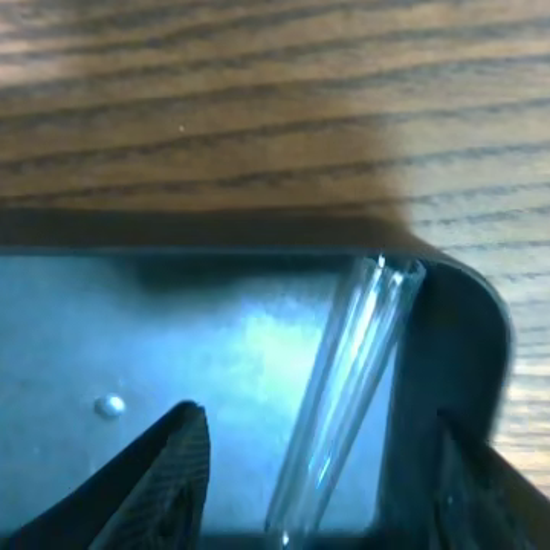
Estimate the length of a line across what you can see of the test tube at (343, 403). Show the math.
True size ≈ 1.8 cm
Endpoints: (306, 389), (364, 412)
Size in pixels = √((364 - 306)² + (412 - 389)²) = 62 px
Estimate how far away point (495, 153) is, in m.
0.12
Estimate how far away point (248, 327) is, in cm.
13.4
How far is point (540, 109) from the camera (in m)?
0.12
